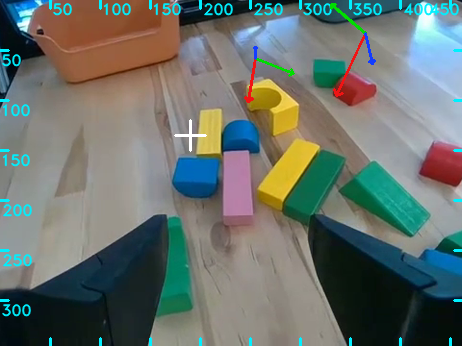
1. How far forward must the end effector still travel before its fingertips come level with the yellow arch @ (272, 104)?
Roughly 25.5 centimeters.
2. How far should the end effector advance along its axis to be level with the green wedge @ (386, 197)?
Roughly 12.6 centimeters.
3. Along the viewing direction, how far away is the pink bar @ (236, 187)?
Roughly 26.9 centimeters.
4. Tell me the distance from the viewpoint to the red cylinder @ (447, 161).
Roughly 25.7 centimeters.
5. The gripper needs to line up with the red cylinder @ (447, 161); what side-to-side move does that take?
Right: 18.4 centimeters.
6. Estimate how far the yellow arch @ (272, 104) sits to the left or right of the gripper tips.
Right: 5.6 centimeters.
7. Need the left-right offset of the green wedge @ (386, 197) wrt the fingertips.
Right: 12.5 centimeters.
